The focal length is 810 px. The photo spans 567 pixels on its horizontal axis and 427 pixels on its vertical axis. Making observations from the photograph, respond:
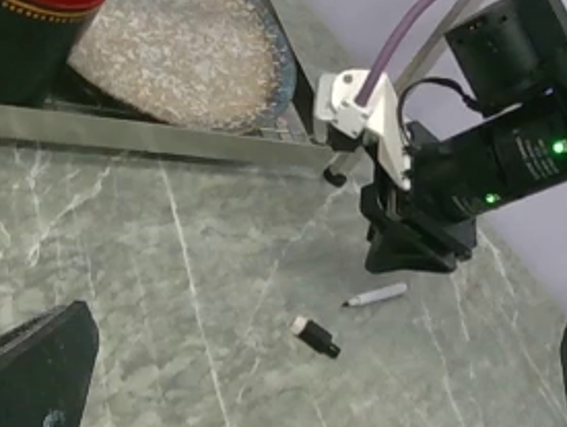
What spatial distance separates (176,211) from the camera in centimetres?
62.0

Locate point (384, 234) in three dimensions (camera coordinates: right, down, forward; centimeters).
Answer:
(7.1, 1.4, 55.8)

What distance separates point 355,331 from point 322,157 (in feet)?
0.602

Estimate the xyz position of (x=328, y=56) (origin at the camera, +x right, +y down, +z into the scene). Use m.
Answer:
(0.056, -0.185, 0.961)

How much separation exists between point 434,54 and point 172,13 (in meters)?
0.234

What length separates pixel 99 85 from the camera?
0.606 metres

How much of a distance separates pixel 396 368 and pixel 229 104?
26.1cm

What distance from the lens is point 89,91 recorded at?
616 mm

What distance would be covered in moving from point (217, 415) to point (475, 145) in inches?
9.30

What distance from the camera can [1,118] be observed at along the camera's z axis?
1.765ft

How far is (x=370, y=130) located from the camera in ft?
1.641

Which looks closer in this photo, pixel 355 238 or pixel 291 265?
pixel 291 265

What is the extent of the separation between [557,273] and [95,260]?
568 millimetres

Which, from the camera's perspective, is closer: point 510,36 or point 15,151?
point 510,36

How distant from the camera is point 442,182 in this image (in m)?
0.525

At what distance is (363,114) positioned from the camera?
19.47 inches

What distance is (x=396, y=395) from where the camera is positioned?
610 mm

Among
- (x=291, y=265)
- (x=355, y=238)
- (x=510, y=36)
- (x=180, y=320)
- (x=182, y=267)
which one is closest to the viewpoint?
(x=510, y=36)

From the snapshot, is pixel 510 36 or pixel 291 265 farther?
pixel 291 265

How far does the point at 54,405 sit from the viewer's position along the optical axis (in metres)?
0.133

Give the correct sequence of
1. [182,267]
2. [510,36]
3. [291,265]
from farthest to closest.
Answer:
[291,265], [182,267], [510,36]

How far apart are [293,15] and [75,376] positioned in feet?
2.908

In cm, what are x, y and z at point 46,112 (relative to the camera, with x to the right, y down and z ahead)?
(-15.5, -6.6, 55.0)
